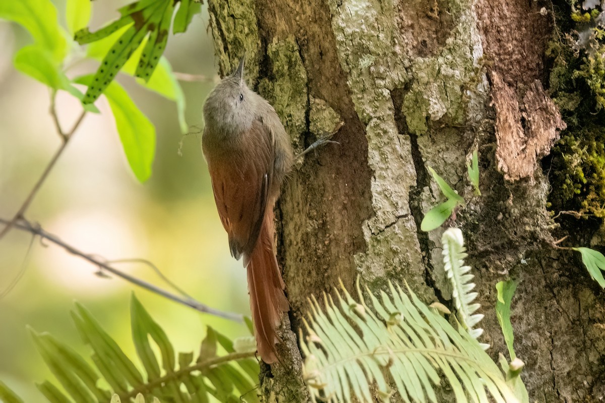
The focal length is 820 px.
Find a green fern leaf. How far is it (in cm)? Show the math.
Pixel: (160, 379)
Endpoints: (0, 384), (257, 371)
Size in pixels = sqrt((257 - 0)**2 + (384 - 371)**2) = 257 px
True size ~ 12.8 cm
Depth = focal length * true size / size in pixels = 820 * 12.8 / 257 = 40.8 cm
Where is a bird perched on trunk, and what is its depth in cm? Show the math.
Pixel: (250, 190)
Endpoints: (242, 57), (271, 362)
Size in pixels = sqrt((271 - 242)**2 + (362 - 57)**2) = 306 px
True size ~ 16.6 cm
Depth = focal length * true size / size in pixels = 820 * 16.6 / 306 = 44.5 cm
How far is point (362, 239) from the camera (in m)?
0.342
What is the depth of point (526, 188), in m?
0.330
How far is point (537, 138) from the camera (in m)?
0.330
